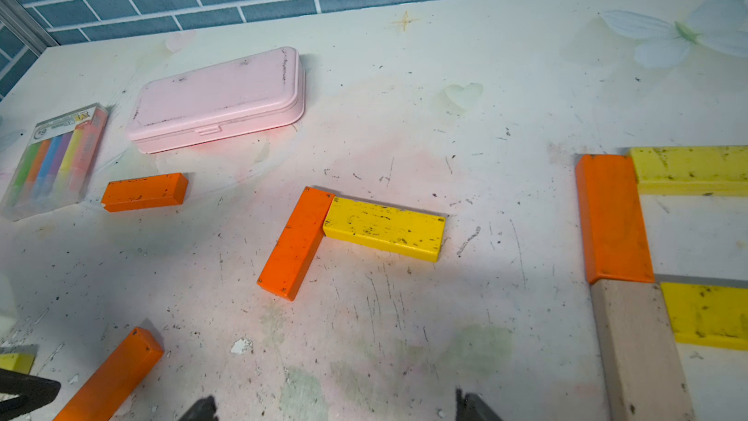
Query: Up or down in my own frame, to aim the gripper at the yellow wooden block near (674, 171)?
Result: up
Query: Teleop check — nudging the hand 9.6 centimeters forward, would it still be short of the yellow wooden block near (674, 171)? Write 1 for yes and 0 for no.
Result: 1
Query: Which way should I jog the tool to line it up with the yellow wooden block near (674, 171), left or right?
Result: right
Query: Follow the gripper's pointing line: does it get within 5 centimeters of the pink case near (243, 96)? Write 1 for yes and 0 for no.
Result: 0
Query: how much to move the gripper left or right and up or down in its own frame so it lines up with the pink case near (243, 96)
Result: 9.1 centimeters left, 6.2 centimeters up
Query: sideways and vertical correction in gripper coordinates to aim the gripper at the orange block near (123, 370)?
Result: 15.5 centimeters left, 10.2 centimeters down
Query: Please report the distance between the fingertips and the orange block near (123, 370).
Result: roughly 21.1 centimeters
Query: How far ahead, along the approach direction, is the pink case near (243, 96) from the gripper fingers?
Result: roughly 28.3 centimeters
